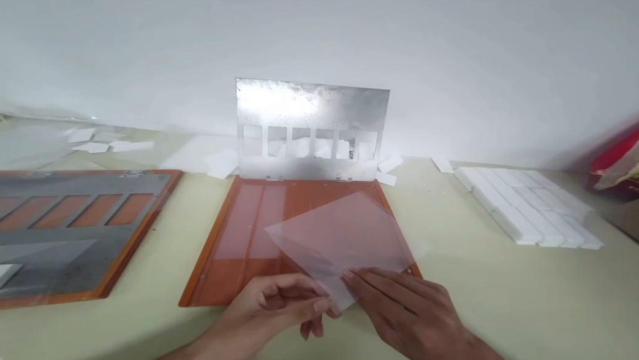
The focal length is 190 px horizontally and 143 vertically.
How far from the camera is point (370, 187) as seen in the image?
41.7 centimetres

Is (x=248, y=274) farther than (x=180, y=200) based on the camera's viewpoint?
No

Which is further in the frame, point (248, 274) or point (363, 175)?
point (363, 175)

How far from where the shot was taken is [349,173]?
41.5cm

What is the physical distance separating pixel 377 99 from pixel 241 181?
34.3 centimetres

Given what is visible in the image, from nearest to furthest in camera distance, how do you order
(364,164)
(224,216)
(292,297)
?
(292,297) → (224,216) → (364,164)

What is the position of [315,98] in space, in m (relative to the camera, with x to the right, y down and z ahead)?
(-0.008, -0.200, 0.350)

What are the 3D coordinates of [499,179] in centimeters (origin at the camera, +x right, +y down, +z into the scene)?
(43.3, -0.3, 46.7)

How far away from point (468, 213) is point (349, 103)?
38.6 cm

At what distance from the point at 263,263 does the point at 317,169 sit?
23.8cm

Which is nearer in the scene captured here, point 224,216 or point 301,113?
point 224,216

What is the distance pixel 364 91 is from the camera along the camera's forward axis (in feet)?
1.177

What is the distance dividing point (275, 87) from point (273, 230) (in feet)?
1.071

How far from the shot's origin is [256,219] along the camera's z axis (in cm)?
32.7

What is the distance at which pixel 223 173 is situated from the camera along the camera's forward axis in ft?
1.299

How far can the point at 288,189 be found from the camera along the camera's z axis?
387 millimetres

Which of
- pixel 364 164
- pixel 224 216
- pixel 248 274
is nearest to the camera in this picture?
pixel 248 274

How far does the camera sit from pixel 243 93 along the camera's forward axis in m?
0.334

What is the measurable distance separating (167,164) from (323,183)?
13.40 inches

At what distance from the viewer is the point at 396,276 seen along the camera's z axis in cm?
22.0

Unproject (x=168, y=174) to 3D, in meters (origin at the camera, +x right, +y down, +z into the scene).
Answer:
(-0.300, -0.015, 0.381)

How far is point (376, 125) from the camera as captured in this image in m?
0.382

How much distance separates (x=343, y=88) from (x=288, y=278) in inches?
15.83
